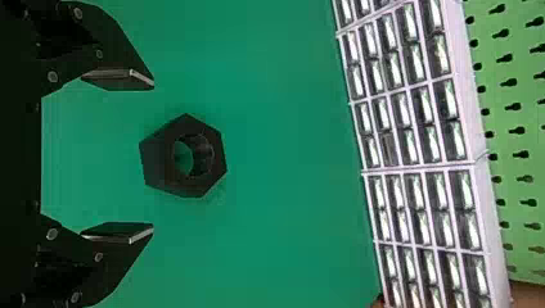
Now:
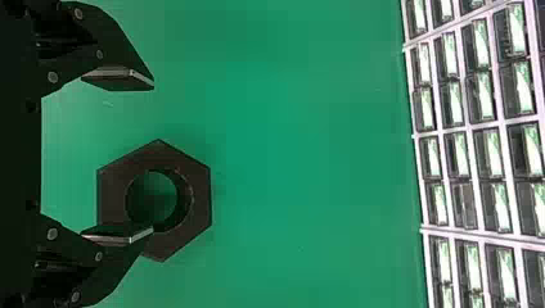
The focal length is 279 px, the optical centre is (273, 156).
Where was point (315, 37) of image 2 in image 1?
[272, 31]
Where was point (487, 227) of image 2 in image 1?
[404, 162]
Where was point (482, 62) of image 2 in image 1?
[392, 45]
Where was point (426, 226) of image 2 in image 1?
[365, 170]
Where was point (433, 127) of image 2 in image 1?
[364, 95]
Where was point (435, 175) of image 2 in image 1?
[367, 130]
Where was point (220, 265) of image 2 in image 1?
[229, 205]
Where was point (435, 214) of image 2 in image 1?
[370, 161]
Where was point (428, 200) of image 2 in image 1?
[365, 152]
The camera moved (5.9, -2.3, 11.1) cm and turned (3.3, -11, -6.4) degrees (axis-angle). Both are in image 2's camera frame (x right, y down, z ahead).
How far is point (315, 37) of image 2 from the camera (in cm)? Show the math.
In image 1: (272, 31)
Lens distortion: small
Without the rotation = (272, 31) rotated by (-3.3, 11, 6.4) degrees = (339, 51)
Shift in x = 339 - 315 = 24 px
Pixels from centre = 339 - 273 = 66 px
Depth = (focal length * move right - pixels from centre * move ahead) / shift = (279 * 5.9 - 66 * 11.1) / 24 = (1646.1 - 732.6) / 24 = 913.5 / 24 = 38.1 cm
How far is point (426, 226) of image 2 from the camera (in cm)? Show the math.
In image 1: (365, 170)
Lens distortion: small
Without the rotation = (365, 170) rotated by (-3.3, 11, 6.4) degrees = (427, 202)
Shift in y = 202 - 226 = -24 px
Pixels from centre = 202 - 156 = 46 px
Depth = (focal length * move down - pixels from centre * move ahead) / shift = (279 * (-2.3) - 46 * 11.1) / (-24) = (-641.7 - 510.6) / (-24) = -1152.3 / (-24) = 48.0 cm
